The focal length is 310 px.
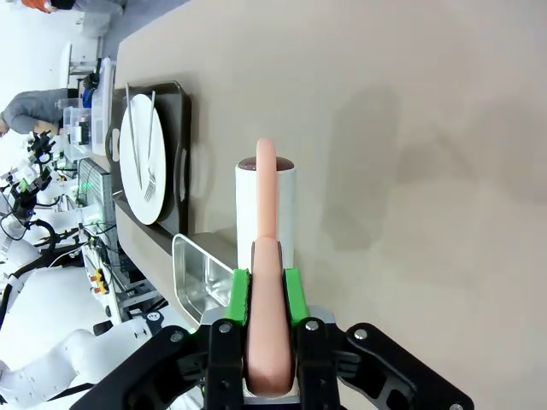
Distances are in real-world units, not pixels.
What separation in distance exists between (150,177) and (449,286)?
0.516 metres

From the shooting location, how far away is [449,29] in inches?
7.00

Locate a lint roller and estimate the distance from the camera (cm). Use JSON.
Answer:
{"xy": [266, 214], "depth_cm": 17.2}

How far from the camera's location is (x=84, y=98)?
1.743 metres

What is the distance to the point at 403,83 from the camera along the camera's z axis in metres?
0.216

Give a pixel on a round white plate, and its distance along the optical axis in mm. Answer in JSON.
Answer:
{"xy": [132, 186], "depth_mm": 635}

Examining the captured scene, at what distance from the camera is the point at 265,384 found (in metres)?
0.095

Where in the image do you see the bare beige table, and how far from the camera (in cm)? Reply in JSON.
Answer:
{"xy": [410, 128], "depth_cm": 22.1}

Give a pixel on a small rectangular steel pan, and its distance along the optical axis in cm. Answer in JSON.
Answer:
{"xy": [192, 283], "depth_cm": 46.3}

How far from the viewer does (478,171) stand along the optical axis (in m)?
0.187

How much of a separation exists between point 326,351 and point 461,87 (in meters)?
0.201

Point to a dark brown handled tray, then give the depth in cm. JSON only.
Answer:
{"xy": [178, 112], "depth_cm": 46.0}

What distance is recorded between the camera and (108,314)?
82.56 inches

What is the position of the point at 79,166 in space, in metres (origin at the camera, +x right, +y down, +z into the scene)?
(-1.601, -0.362, 2.171)

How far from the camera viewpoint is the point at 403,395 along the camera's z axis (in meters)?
0.079

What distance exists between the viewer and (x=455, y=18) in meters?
0.172

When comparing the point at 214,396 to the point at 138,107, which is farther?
the point at 138,107

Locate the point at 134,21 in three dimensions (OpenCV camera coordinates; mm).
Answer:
(-1638, -2205, 2891)

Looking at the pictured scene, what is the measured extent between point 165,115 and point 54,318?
4.270 m

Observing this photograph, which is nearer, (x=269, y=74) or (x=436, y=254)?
(x=436, y=254)

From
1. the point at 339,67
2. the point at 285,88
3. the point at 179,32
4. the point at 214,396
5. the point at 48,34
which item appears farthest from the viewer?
the point at 48,34

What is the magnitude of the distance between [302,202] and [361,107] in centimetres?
11.3
